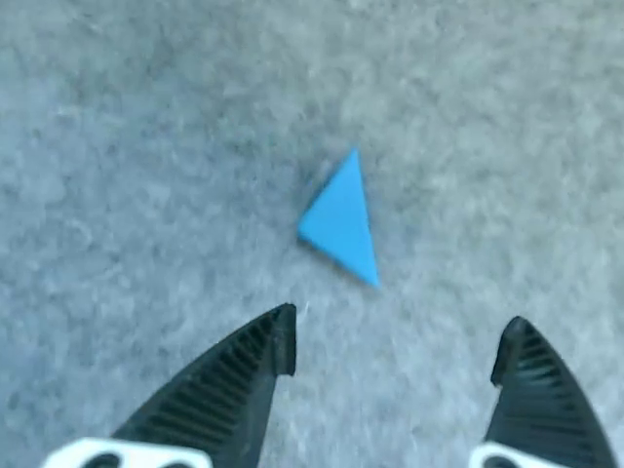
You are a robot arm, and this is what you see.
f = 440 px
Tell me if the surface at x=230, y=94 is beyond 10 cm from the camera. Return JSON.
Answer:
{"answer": true}
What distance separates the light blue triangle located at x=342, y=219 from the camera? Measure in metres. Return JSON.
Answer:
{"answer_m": 0.166}
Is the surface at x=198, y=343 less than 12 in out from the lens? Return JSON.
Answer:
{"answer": true}
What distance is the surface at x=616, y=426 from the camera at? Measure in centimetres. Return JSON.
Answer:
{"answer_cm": 17.2}
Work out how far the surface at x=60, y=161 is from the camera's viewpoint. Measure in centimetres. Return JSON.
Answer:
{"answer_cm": 17.3}
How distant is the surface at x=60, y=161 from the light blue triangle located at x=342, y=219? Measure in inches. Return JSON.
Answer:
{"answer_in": 4.4}
